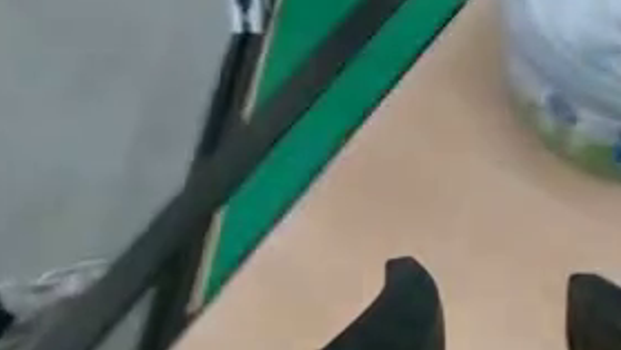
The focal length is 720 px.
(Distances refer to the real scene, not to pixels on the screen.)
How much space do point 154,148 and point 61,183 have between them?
0.552 feet

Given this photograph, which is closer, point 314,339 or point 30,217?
point 314,339

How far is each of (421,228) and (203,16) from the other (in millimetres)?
1305

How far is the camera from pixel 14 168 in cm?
137.3

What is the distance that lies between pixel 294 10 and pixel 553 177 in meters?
0.299

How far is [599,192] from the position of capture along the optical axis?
0.175m

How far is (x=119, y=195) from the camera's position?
4.226 feet

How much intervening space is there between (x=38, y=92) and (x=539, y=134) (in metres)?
1.384

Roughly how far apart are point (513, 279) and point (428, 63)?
0.236 feet

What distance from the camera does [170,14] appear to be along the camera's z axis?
1.459m

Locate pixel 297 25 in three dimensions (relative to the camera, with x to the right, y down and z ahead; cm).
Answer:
(-0.6, -9.0, 44.7)

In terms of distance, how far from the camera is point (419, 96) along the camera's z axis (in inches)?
8.08

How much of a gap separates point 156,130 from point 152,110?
0.046 m

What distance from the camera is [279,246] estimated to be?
19.4 centimetres

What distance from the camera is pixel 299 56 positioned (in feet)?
1.420

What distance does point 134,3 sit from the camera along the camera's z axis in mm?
1499

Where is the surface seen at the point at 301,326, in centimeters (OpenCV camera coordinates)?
(-0.1, 3.7, 18.1)

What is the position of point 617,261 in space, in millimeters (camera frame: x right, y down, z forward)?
(74, 21, 165)

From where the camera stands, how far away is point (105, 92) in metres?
1.405

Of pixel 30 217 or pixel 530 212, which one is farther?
pixel 30 217
